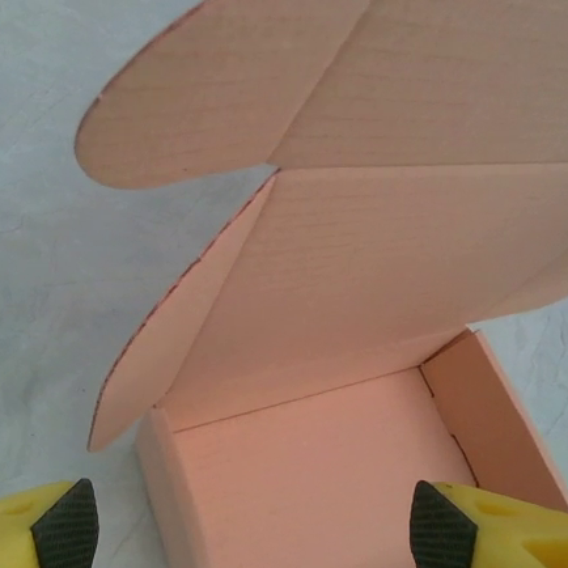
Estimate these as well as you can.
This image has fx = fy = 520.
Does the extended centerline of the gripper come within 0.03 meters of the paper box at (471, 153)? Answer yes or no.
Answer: No
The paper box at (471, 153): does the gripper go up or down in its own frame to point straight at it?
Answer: To aim directly at the paper box at (471, 153), the end effector must shift, in its own frame, up.
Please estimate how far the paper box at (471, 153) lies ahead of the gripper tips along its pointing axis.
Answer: For the fingertips to be even with the paper box at (471, 153), the arm must advance 3.6 centimeters.
